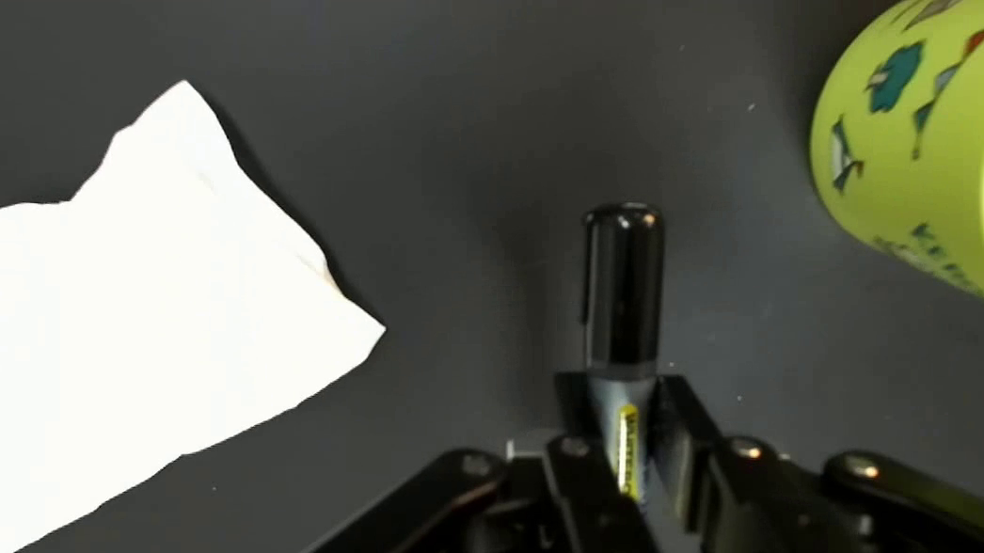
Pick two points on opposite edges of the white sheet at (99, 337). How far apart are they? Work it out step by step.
True size ≈ 10.5 cm
Edge pixels: (9, 207), (181, 455)
Size in pixels = √((181 - 9)² + (455 - 207)²) = 302 px
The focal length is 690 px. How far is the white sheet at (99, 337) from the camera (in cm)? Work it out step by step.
Distance = focal length · true size / size in pixels = 690 · 10.5 / 302 = 24.0 cm
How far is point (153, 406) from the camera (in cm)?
26.2
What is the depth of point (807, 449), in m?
0.269
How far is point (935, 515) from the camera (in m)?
0.107
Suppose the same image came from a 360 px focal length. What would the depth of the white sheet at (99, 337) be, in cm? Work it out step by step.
Distance = focal length · true size / size in pixels = 360 · 10.5 / 302 = 12.5 cm
